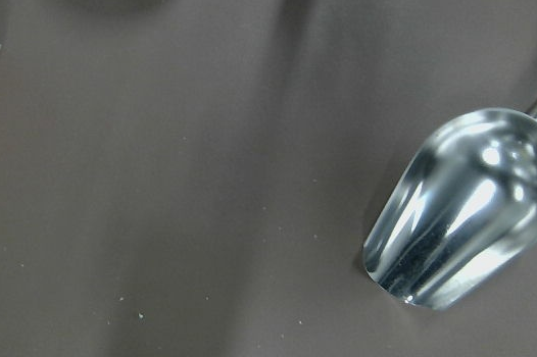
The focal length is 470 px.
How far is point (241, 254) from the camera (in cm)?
35.5
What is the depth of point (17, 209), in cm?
37.1
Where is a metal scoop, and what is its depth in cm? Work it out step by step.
Position in the image: (466, 208)
Edges: (425, 141), (512, 257)
Apparent size = sqrt((512 - 425)^2 + (257 - 141)^2) = 145 px
Real size ≈ 9.6 cm
Depth = focal length * real size / apparent size = 470 * 9.6 / 145 = 31.1 cm
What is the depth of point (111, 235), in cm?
36.3
